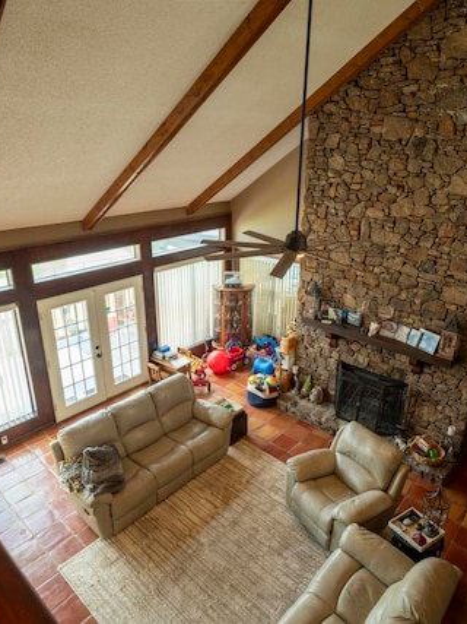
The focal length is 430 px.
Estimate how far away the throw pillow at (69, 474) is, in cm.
425.0
